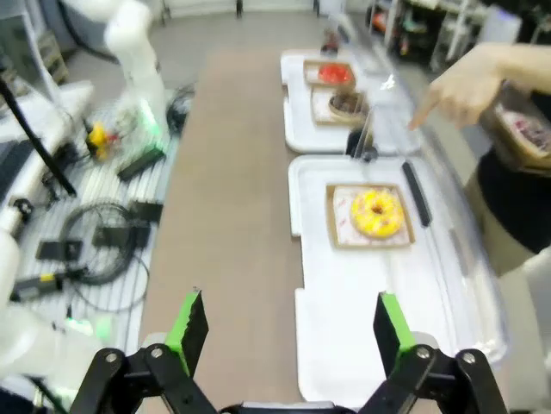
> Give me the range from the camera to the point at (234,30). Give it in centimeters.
318 centimeters
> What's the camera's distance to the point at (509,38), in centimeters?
219 centimeters
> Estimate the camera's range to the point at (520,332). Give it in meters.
1.21 meters
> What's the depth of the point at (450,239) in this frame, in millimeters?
516 millimeters
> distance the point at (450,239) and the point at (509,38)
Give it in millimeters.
3244 millimeters
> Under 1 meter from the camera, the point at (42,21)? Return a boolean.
False
